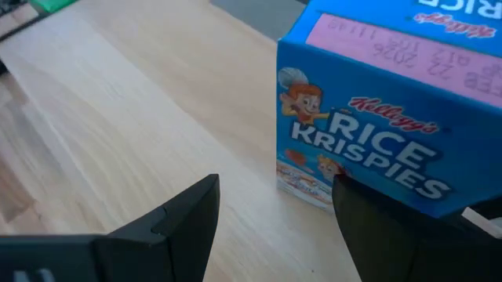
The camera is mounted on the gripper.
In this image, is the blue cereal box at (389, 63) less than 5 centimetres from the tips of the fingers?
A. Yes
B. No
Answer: B. No
